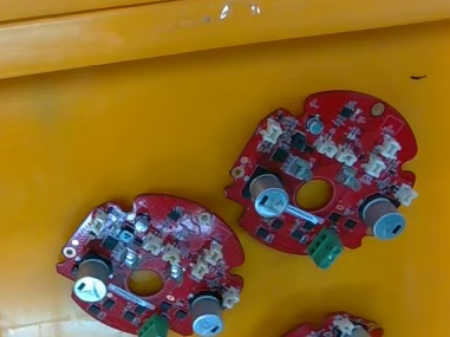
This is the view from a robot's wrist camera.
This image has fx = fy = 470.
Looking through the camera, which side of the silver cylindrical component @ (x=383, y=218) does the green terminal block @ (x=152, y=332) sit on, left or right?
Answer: left
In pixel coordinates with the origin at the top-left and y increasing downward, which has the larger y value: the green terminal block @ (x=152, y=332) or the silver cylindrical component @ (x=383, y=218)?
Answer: the green terminal block
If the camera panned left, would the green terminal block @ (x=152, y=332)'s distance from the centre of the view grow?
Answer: no
